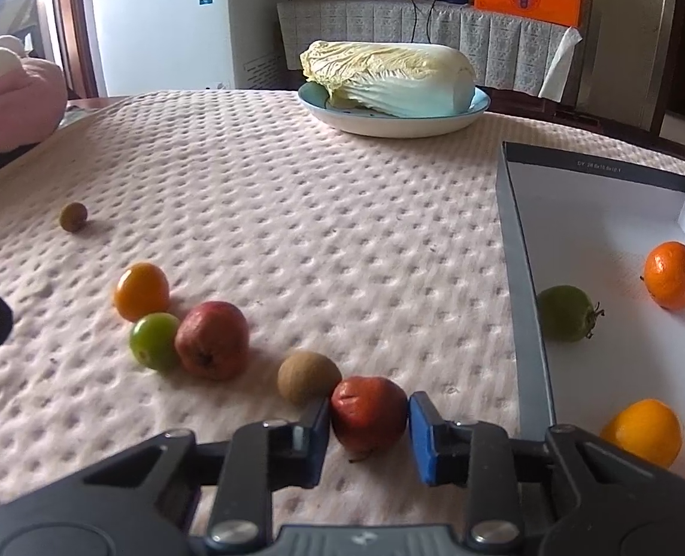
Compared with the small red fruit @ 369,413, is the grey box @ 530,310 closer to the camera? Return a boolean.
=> False
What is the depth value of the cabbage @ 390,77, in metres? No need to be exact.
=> 0.41 metres
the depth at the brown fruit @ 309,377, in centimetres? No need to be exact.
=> 17 centimetres
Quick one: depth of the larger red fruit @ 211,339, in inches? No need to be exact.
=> 7 inches
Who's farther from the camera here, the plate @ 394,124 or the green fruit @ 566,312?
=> The plate
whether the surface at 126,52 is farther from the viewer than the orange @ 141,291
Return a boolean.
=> True
